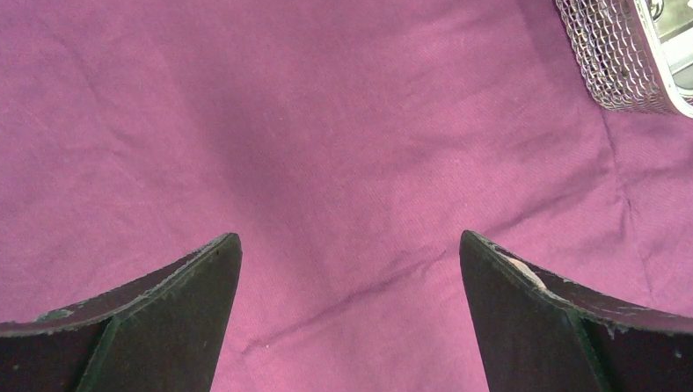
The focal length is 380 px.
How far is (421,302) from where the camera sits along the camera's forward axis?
0.281 metres

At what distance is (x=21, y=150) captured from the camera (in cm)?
23.2

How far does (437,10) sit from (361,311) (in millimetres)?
216

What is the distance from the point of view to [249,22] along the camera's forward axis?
0.780 ft

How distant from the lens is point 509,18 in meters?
0.259

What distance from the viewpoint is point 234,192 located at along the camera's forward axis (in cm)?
25.2

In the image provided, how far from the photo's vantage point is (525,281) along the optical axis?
93 millimetres

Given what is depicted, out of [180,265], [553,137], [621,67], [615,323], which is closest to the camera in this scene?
[615,323]

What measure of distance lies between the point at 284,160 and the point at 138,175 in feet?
0.303

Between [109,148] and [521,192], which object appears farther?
[521,192]

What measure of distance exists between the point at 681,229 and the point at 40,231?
1.541ft

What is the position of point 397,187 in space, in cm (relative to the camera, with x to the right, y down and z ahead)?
(3.5, -0.6, 26.6)

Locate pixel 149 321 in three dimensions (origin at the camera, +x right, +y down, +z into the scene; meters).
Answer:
(-0.043, 0.027, 0.083)

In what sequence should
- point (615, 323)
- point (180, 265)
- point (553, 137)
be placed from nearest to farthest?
1. point (615, 323)
2. point (180, 265)
3. point (553, 137)

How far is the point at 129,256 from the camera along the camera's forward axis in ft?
0.815

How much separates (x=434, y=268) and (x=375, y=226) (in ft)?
0.182

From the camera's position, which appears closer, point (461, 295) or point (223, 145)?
point (223, 145)

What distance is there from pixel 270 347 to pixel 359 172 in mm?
139

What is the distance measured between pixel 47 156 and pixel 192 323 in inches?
7.90

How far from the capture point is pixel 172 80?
0.777 ft

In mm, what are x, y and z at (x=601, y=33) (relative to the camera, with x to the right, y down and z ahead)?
(159, -102, 232)

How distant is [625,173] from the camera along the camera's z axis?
28.8 centimetres

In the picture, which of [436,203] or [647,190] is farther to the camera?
[647,190]
